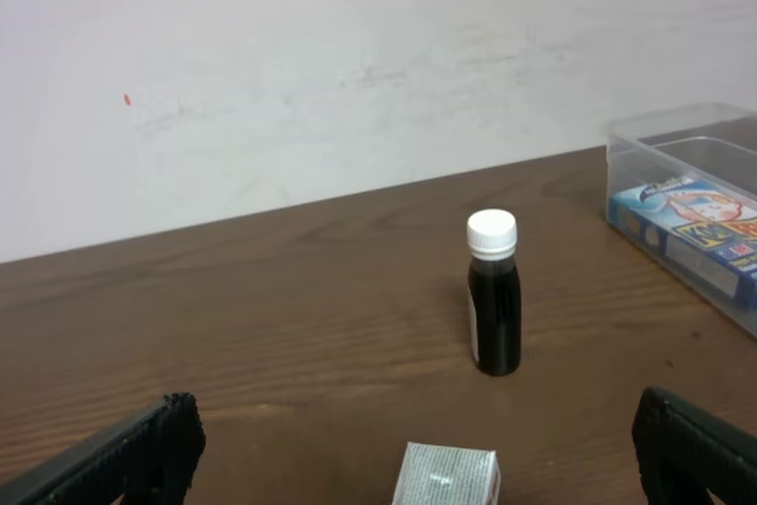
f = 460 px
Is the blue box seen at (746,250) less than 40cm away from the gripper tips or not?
Yes.

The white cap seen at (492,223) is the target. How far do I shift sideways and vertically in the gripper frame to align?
Right: 5.2cm / down: 3.4cm.

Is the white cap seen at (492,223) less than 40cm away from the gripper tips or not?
Yes.

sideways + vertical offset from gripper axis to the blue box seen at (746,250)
Right: 23.7cm / down: 6.6cm.

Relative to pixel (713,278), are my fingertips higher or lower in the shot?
Lower.

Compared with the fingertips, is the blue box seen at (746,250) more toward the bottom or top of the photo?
Top.

